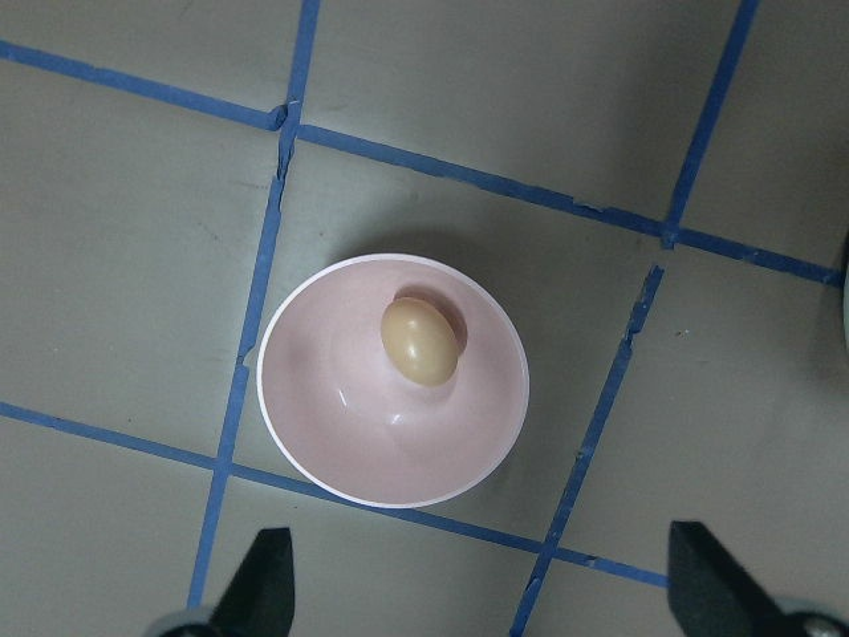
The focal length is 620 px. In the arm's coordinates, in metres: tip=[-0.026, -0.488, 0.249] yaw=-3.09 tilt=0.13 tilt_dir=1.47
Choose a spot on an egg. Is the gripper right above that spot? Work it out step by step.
Egg: pixel (419, 341)
Where the gripper would land: (457, 324)
Gap right in the picture ≈ -0.022 m
Gap up in the picture ≈ -0.006 m
Picture right, in the arm's axes = (cos(yaw), sin(yaw)) = (cos(-3.09), sin(-3.09)) = (-0.999, -0.052)
Picture up, in the arm's axes = (-sin(yaw), cos(yaw)) = (0.052, -0.999)
Move = gap right · picture right + gap up · picture up = -0.022 · (-0.999, -0.052) + (-0.006) · (0.052, -0.999) = (0.022, 0.007) m
Goal = tip + move = (-0.026, -0.488) + (0.022, 0.007) = (-0.004, -0.481) m
Distance to move = √(0.022² + 0.007²) = 0.023 m
Lined up (within 0.02 m)? 0.023 ≥ 0.02, so no
